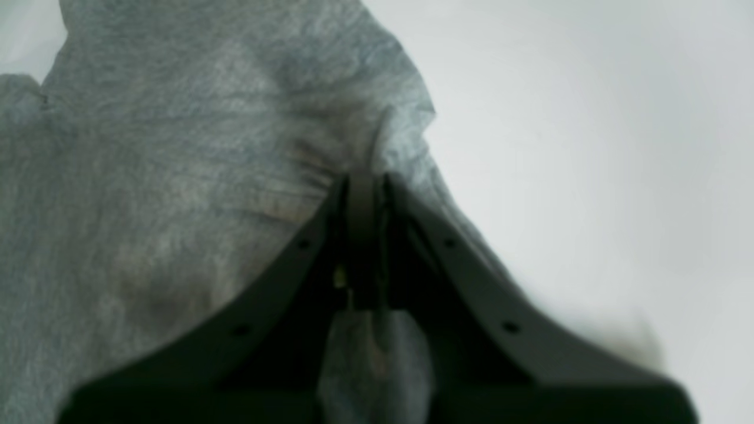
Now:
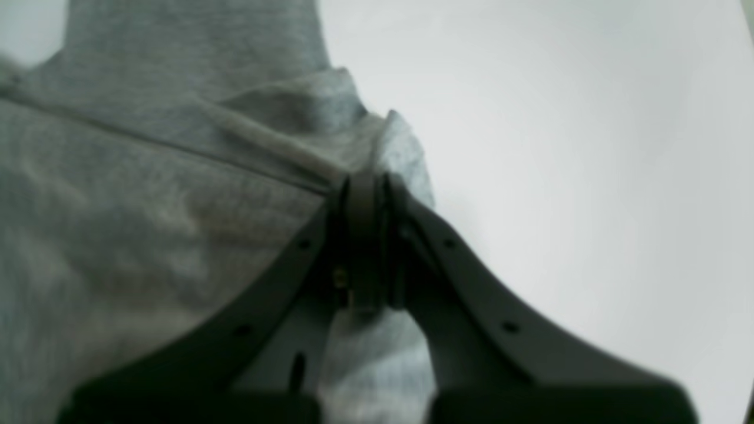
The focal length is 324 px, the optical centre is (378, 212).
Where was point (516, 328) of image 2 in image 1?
on the gripper
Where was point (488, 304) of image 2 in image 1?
on the gripper
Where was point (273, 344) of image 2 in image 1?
on the gripper
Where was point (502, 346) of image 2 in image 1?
on the gripper
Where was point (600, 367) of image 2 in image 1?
on the gripper
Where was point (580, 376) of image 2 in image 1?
on the gripper
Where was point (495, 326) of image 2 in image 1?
on the gripper
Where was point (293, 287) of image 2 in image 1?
on the gripper
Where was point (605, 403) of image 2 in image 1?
on the gripper
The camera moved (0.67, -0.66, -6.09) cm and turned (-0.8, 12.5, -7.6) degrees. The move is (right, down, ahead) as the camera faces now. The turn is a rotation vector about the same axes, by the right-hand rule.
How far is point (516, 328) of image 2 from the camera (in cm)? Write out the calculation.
Same point in image 1: it moves with the camera, so can't triangulate
Depth by eye ≈ 6.0 cm
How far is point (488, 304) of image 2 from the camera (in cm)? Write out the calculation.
Same point in image 1: it moves with the camera, so can't triangulate
Depth by eye ≈ 6.5 cm
